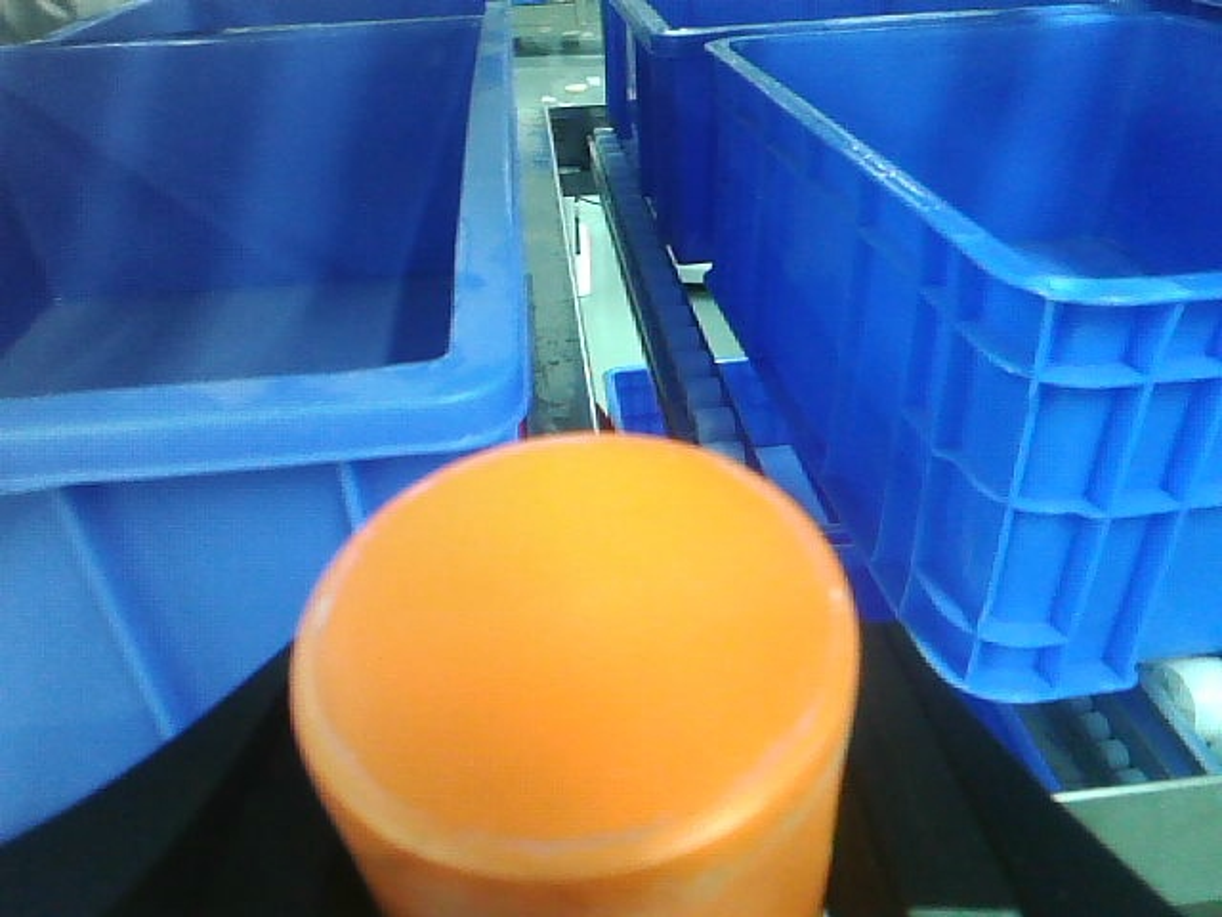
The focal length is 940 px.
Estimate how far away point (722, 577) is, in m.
0.082
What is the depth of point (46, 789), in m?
0.265
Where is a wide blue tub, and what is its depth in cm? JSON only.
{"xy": [249, 409], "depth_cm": 19.4}
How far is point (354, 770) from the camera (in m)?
0.071
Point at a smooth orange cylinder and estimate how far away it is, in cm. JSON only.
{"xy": [571, 612], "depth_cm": 7.9}
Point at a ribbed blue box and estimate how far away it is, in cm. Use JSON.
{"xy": [1033, 421], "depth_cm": 26.7}
